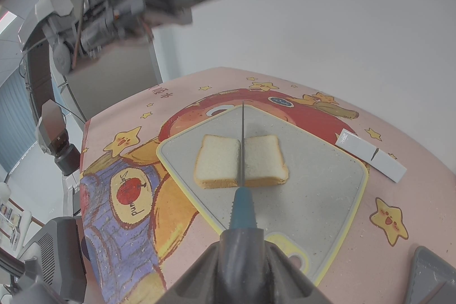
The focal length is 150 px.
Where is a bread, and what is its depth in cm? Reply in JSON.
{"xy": [266, 168], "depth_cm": 16.5}
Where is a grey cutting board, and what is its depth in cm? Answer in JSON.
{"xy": [311, 209], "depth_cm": 14.1}
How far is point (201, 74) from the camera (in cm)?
50.0
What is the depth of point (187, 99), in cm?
33.4
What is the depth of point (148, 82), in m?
0.672
